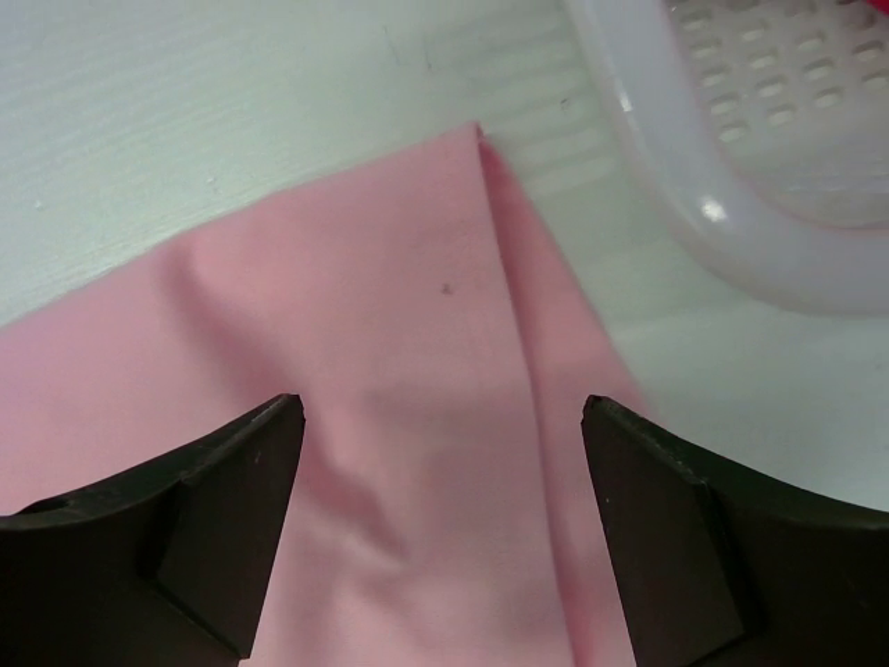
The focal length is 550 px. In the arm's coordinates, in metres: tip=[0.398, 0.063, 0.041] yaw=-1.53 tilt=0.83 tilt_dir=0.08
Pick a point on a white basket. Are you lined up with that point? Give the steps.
White basket: at (752, 103)
Spot straight below the gripper: (446, 389)
Error right in the picture ≈ 0.101 m
Error up in the picture ≈ 0.093 m
Picture right, in the arm's axes = (cos(yaw), sin(yaw)) = (cos(-1.53), sin(-1.53)) = (0.041, -0.999)
Picture up, in the arm's axes = (-sin(yaw), cos(yaw)) = (0.999, 0.041)
Move = error right × picture right + error up × picture up = 0.101 × (0.041, -0.999) + 0.093 × (0.999, 0.041) = (0.097, -0.097) m
Goal = tip + move = (0.398, 0.063) + (0.097, -0.097) = (0.495, -0.034) m
Distance to move = √(0.097² + (-0.097)²) = 0.137 m
Lined up (within 0.02 m)? 0.137 ≥ 0.02, so no
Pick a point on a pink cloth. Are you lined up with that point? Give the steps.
Pink cloth: at (399, 291)
Spot straight below the gripper: (446, 389)
Error right in the picture ≈ -0.016 m
Error up in the picture ≈ 0.034 m
Picture right, in the arm's axes = (cos(yaw), sin(yaw)) = (cos(-1.53), sin(-1.53)) = (0.041, -0.999)
Picture up, in the arm's axes = (-sin(yaw), cos(yaw)) = (0.999, 0.041)
Move = error right × picture right + error up × picture up = -0.016 × (0.041, -0.999) + 0.034 × (0.999, 0.041) = (0.033, 0.017) m
Goal = tip + move = (0.398, 0.063) + (0.033, 0.017) = (0.431, 0.080) m
Distance to move = √(0.033² + 0.017²) = 0.037 m
Lined up (within 0.02 m)? 0.037 ≥ 0.02, so no
